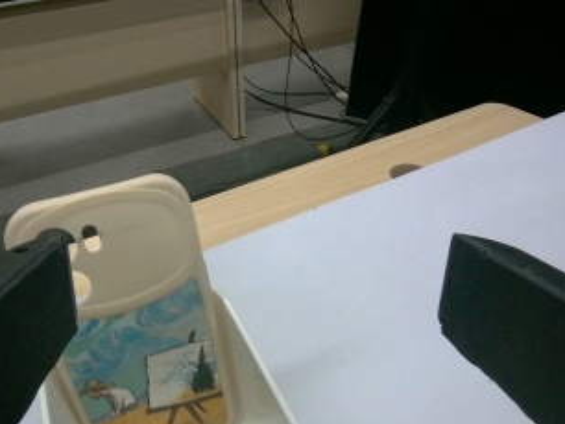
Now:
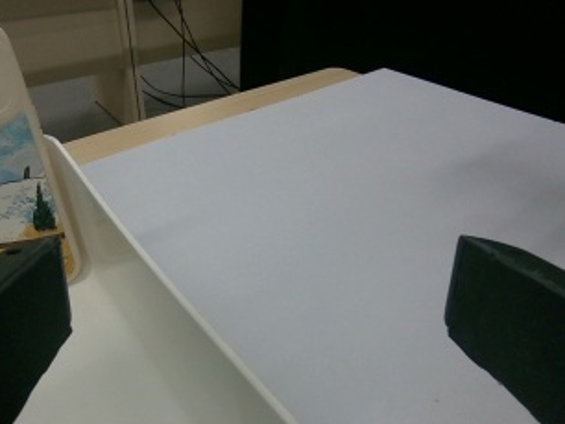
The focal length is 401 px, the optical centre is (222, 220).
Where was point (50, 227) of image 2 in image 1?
[209, 388]
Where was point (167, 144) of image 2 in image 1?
[308, 223]
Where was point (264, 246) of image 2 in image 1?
[447, 405]
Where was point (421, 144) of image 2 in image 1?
out of view
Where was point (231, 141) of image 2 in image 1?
[383, 223]
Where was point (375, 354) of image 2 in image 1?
out of view
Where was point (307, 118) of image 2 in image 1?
[474, 192]
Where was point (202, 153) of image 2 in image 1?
[350, 241]
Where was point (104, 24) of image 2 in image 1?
[211, 26]
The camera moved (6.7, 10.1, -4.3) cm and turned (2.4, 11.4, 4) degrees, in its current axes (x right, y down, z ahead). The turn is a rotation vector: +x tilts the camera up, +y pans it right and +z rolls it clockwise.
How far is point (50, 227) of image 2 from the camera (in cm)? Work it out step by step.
In image 1: (209, 388)
Lens distortion: small
With the camera's turn undone = (209, 388) rotated by (-2.4, -11.4, -4) degrees = (140, 416)
Disparity in y = 416 - 227 = 189 px
Pixels from centre = 416 - 220 = 196 px
Depth = (focal length * move down - pixels from centre * move ahead) / disparity = (401 * 10.1 - 196 * (-4.3)) / 189 = (4050.1 - (-842.8)) / 189 = 4892.9 / 189 = 25.9 cm
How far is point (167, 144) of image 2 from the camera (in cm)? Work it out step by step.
In image 1: (308, 223)
Lens distortion: small
With the camera's turn undone = (308, 223) rotated by (-2.4, -11.4, -4) degrees = (228, 236)
Disparity in y = 236 - 144 = 92 px
Pixels from centre = 236 - 220 = 16 px
Depth = (focal length * move down - pixels from centre * move ahead) / disparity = (401 * 10.1 - 16 * (-4.3)) / 92 = (4050.1 - (-68.8)) / 92 = 4118.9 / 92 = 44.8 cm
